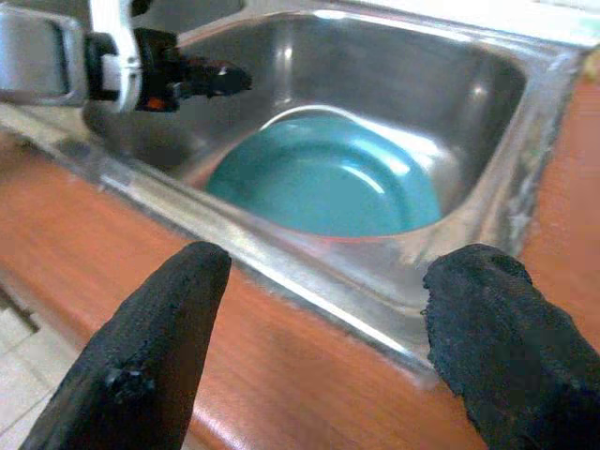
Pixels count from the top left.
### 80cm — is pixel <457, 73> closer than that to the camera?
Yes

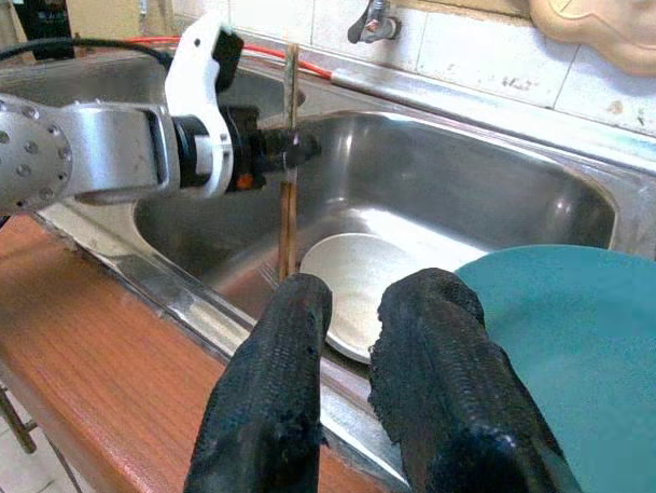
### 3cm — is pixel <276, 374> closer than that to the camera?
No

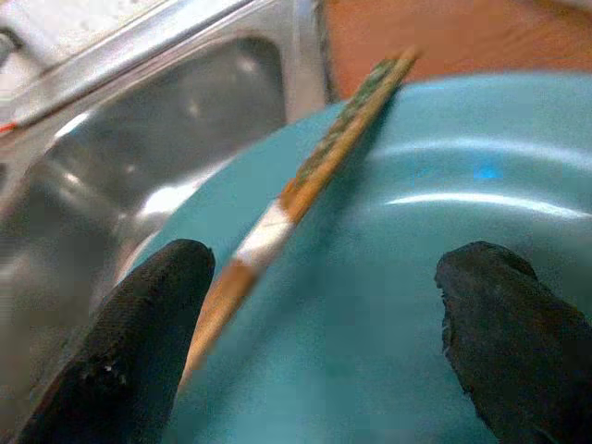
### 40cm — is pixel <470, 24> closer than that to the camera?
Yes

